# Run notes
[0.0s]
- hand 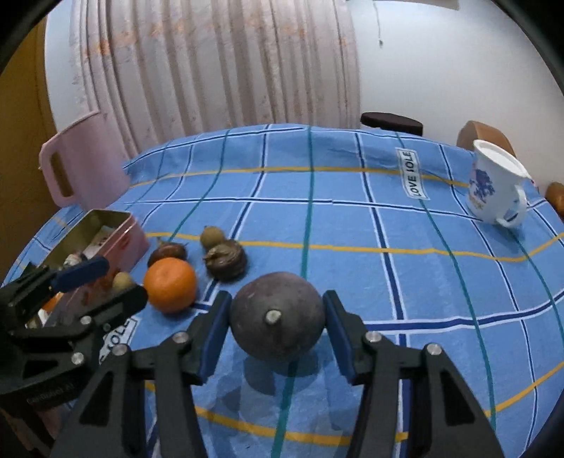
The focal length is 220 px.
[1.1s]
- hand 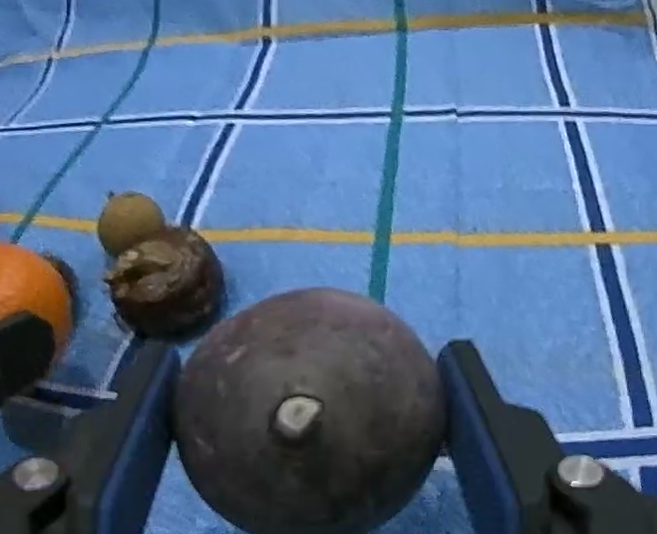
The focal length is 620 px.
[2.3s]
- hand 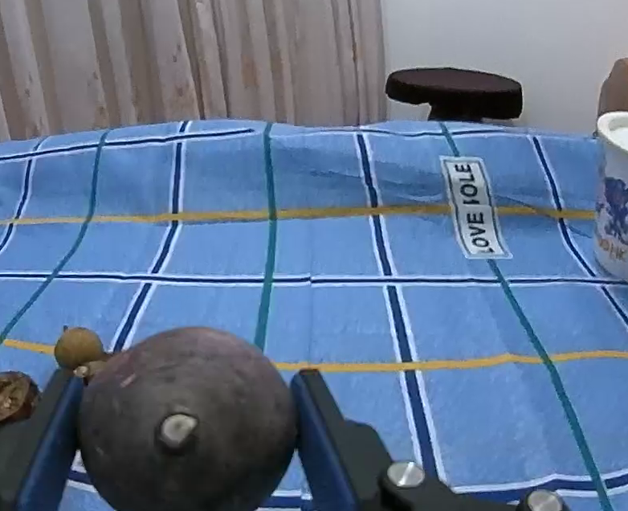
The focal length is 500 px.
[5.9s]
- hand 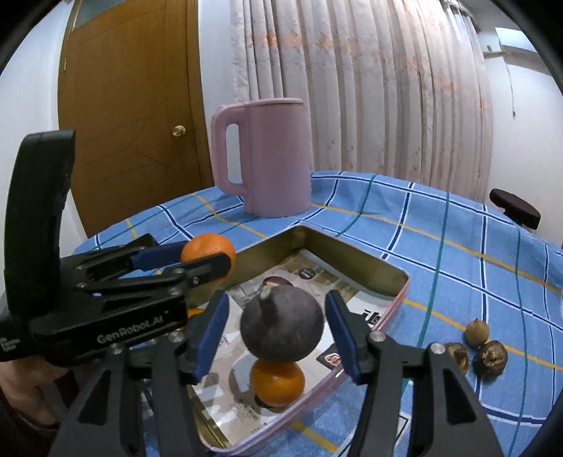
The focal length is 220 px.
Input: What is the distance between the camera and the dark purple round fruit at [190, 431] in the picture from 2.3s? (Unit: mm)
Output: ~84 mm
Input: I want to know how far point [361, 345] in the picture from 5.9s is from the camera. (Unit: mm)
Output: ~66 mm
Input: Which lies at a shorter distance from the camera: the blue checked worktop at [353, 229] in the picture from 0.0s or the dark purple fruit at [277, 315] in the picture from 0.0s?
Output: The dark purple fruit
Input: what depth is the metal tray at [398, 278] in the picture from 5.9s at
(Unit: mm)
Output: ~172 mm
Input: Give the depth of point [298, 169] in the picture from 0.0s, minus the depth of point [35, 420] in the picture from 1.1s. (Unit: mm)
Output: 141 mm
